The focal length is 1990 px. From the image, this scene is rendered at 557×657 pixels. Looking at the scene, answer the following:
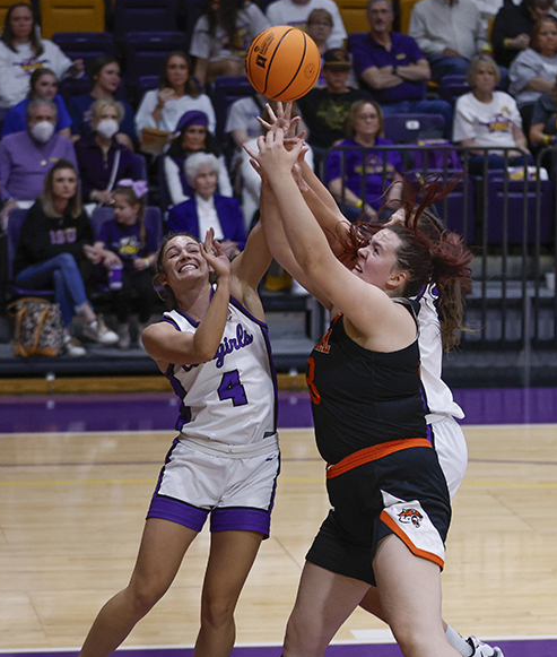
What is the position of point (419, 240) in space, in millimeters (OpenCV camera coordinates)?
(405, -253, 5716)

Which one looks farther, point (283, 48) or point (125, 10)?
point (125, 10)

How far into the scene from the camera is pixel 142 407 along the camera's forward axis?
1428 cm

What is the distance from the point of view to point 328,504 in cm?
1039

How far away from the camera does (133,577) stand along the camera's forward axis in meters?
6.10

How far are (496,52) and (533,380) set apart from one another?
5.14 metres

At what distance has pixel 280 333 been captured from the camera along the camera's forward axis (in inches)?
629

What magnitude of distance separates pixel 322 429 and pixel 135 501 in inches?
198

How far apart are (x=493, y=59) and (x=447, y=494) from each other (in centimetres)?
1346

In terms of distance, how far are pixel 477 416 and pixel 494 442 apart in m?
1.21

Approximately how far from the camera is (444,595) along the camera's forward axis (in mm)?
8297

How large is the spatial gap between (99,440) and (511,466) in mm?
2690

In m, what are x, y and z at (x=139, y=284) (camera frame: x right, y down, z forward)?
(-1.06, -0.34, 15.16)

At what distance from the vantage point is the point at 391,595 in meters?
5.08

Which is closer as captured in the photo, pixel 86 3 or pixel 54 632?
pixel 54 632

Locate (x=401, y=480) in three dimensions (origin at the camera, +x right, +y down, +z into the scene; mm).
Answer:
(336, 412, 5428)

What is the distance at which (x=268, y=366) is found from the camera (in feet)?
21.2

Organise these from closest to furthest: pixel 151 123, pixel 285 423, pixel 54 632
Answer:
pixel 54 632
pixel 285 423
pixel 151 123

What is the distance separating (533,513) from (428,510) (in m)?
4.95

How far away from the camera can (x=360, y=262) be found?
5776mm

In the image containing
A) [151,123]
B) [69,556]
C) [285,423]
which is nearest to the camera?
[69,556]

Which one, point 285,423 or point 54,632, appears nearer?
point 54,632

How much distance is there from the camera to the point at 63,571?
873 centimetres
